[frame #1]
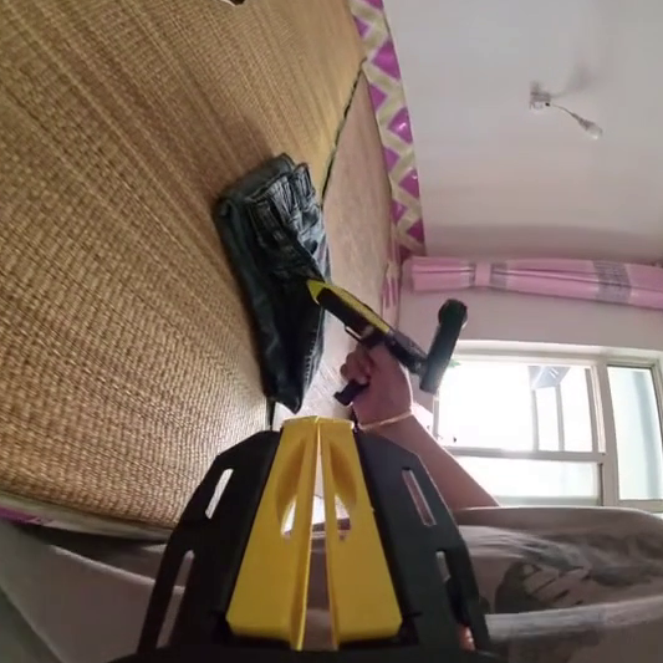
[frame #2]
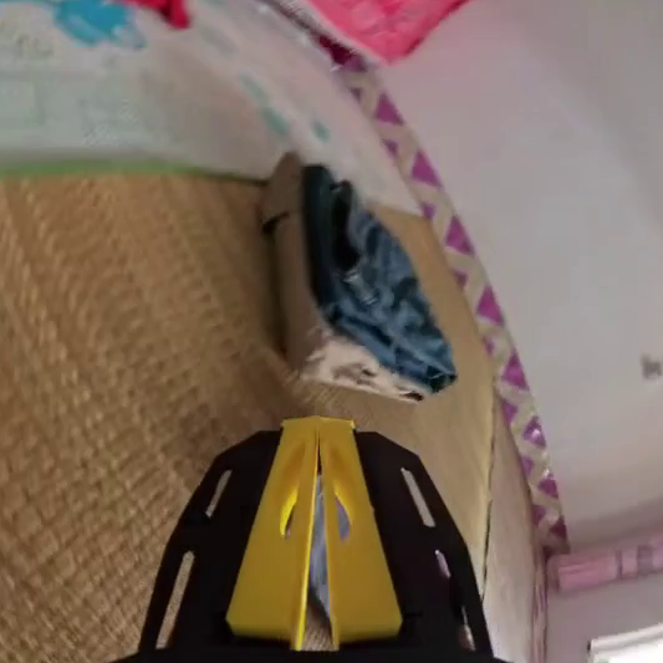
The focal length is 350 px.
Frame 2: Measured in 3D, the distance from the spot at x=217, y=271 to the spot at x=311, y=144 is 2.2 ft.
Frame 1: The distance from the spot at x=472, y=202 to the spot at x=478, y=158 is 1.2 ft.
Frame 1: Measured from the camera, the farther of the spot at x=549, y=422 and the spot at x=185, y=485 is the spot at x=549, y=422.
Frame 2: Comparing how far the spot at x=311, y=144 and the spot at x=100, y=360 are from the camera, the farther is the spot at x=311, y=144.
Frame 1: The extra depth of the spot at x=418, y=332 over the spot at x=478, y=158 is 1.5 ft.
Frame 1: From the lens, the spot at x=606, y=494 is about 5.8 ft away.
